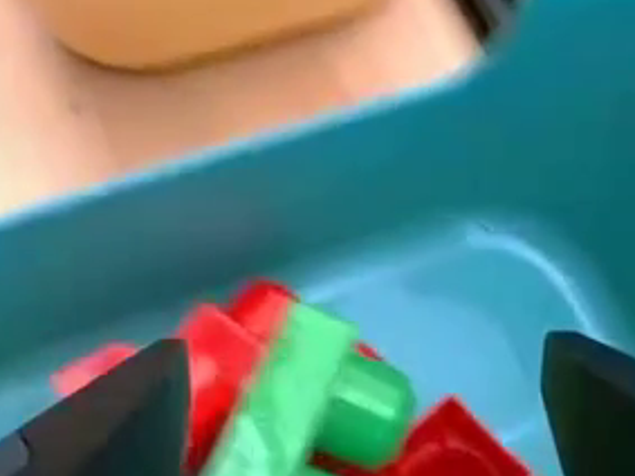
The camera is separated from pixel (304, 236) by two hundred thirty-three millimetres.
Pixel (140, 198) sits one hundred ninety millimetres from the camera.
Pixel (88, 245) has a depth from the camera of one hundred ninety-six millimetres.
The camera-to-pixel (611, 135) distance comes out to two hundred ten millimetres.
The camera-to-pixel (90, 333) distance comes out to two hundred twenty-nine millimetres.
